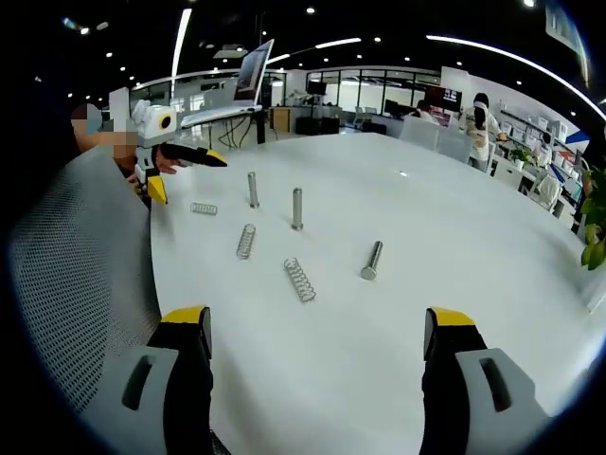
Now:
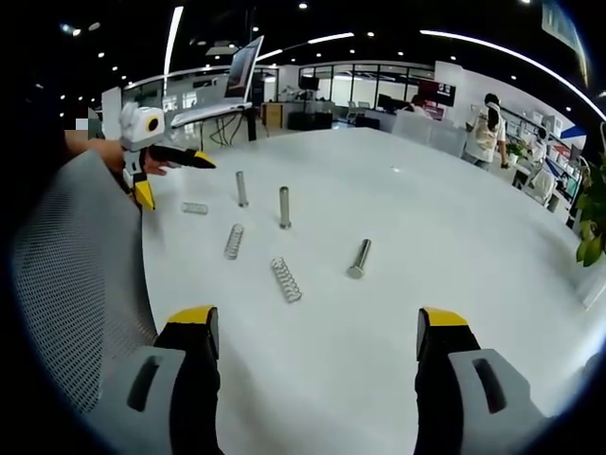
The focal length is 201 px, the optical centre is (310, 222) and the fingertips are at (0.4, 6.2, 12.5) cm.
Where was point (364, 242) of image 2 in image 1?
[375, 244]
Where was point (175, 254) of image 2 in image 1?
[185, 253]
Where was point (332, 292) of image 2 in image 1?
[345, 293]
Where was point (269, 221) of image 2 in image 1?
[281, 222]
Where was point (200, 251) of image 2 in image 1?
[210, 250]
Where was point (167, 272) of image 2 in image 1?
[176, 270]
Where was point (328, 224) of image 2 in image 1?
[339, 225]
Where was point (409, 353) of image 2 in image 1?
[416, 354]
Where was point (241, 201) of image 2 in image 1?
[253, 202]
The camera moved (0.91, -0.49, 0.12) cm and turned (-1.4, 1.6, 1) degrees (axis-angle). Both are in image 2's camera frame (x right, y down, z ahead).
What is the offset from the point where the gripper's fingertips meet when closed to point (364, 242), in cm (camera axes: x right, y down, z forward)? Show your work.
Same point in image 1: (375, 244)
Lens distortion: small
Without the rotation = (375, 244) rotated by (1.4, -1.6, -1) degrees = (369, 238)
Parallax in x = 369 − 364 = 5 px, too small to triangulate
Estimated depth ≈ 24.7 cm
Right of the camera = (x − centre x) × depth ÷ focal length = (364 − 310) × 24.7 ÷ 201 = 6.6 cm
Down from the camera = (y − centre y) × depth ÷ focal length = (242 − 222) × 24.7 ÷ 201 = 2.5 cm
From the fingertips = (right, down, depth) − fingertips = (6.6, 2.5, 24.7) − (0.4, 6.2, 12.5) = (6.2, -3.7, 12.2) cm
Is that point where the fingertips would close? no
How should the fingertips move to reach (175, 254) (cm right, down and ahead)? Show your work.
Same point in image 1: (185, 253)
Lens distortion: too large to triangulate
Estimated depth ≈ 22.1 cm
Right of the camera ≈ -18.1 cm
Down from the camera ≈ 4.2 cm
From the fingertips = (right, down, depth) − fingertips = (-18.1, 4.2, 22.1) − (0.4, 6.2, 12.5) = (-18.5, -2.0, 9.6) cm
Is that point where the fingertips would close? no
